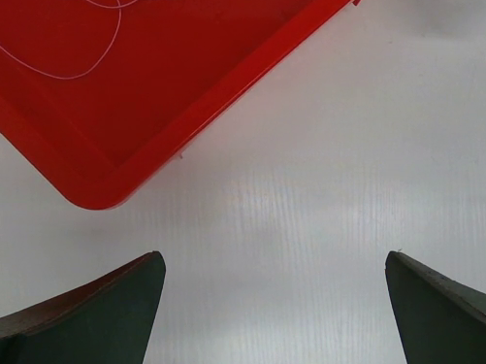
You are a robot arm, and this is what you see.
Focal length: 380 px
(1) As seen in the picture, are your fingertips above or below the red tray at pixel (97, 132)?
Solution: Below.
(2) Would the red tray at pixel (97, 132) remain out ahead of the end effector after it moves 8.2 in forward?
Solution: No.
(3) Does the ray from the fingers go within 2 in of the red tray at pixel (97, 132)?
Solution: No.
